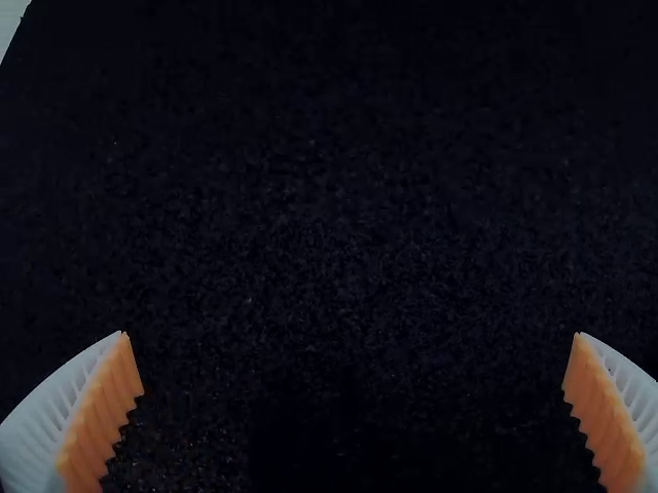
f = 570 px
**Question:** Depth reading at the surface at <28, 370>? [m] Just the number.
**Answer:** 0.171

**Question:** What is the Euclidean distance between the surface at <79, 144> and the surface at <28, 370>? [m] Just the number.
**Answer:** 0.093

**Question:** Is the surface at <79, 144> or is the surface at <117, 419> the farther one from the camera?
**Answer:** surface at <79, 144>

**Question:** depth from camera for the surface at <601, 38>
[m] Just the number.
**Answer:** 0.221

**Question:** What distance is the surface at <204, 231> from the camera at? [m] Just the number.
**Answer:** 0.189

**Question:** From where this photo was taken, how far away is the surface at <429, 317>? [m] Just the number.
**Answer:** 0.179

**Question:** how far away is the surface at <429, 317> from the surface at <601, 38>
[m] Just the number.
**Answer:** 0.156

